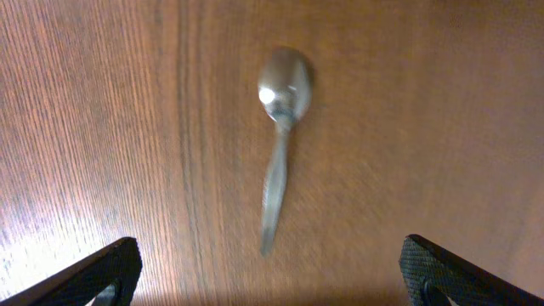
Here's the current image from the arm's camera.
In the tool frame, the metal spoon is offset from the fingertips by 1 centimeter to the right, 4 centimeters up and 9 centimeters forward.
